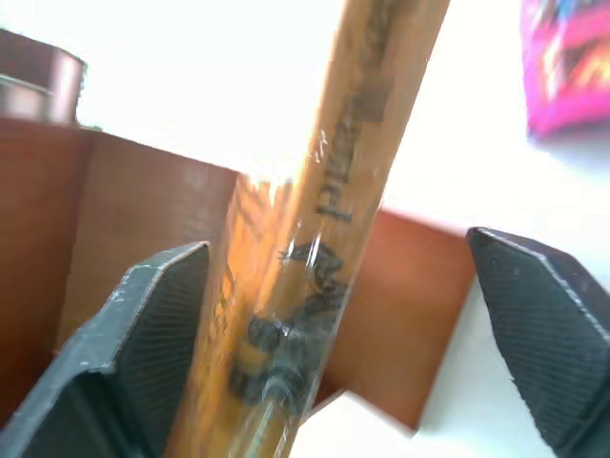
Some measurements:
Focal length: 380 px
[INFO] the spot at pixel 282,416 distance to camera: 85 mm.
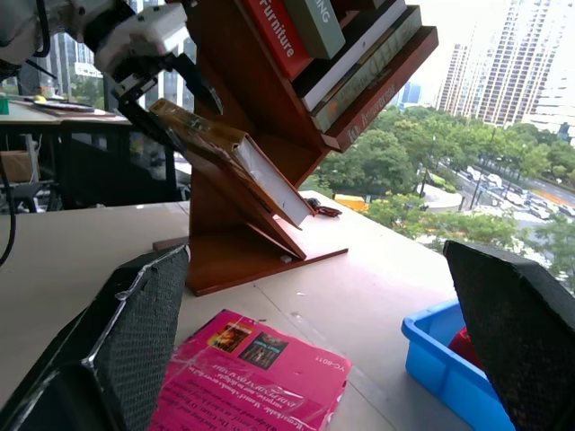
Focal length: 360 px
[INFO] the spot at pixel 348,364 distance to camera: 342 mm.
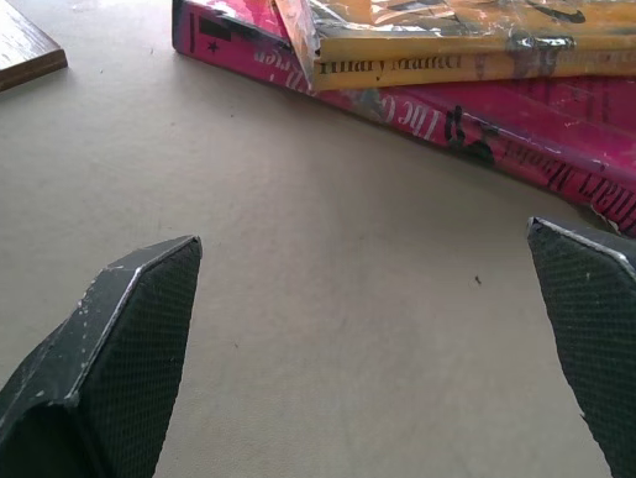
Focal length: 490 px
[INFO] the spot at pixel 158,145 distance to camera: 189 mm.
